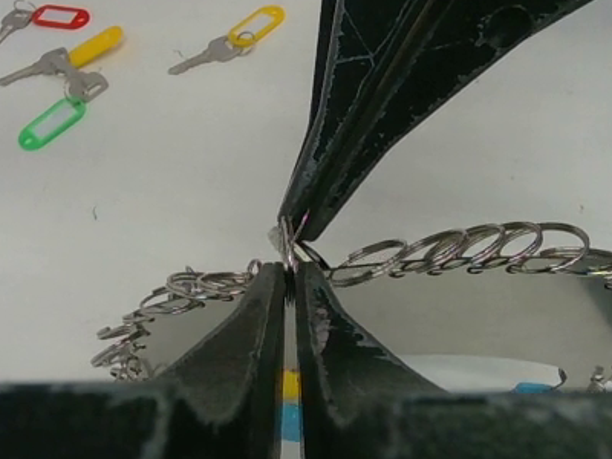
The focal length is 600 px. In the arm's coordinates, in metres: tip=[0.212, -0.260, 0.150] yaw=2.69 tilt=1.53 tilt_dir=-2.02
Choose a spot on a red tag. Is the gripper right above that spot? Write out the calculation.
Red tag: pixel (57, 17)
Where the gripper would land: (342, 430)
Gap right in the picture ≈ -0.202 m
Gap up in the picture ≈ 0.311 m
Picture right, in the arm's axes = (cos(yaw), sin(yaw)) = (cos(2.69), sin(2.69)) = (-0.900, 0.436)
Picture up, in the arm's axes = (-sin(yaw), cos(yaw)) = (-0.436, -0.900)
Move = gap right * picture right + gap up * picture up = -0.202 * (-0.900, 0.436) + 0.311 * (-0.436, -0.900) = (0.046, -0.368) m
New position = tip + move = (0.212, -0.260) + (0.046, -0.368) = (0.258, -0.628) m
Length of the move = sqrt(0.046^2 + (-0.368)^2) = 0.371 m
Lined up (within 0.02 m)? 0.371 >= 0.02, so no
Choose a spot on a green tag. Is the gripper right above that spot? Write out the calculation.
Green tag: pixel (49, 121)
Where the gripper would land: (342, 430)
Gap right in the picture ≈ -0.180 m
Gap up in the picture ≈ 0.199 m
Picture right, in the arm's axes = (cos(yaw), sin(yaw)) = (cos(2.69), sin(2.69)) = (-0.900, 0.436)
Picture up, in the arm's axes = (-sin(yaw), cos(yaw)) = (-0.436, -0.900)
Move = gap right * picture right + gap up * picture up = -0.180 * (-0.900, 0.436) + 0.199 * (-0.436, -0.900) = (0.075, -0.258) m
New position = tip + move = (0.212, -0.260) + (0.075, -0.258) = (0.287, -0.518) m
Length of the move = sqrt(0.075^2 + (-0.258)^2) = 0.269 m
Lined up (within 0.02 m)? 0.269 >= 0.02, so no
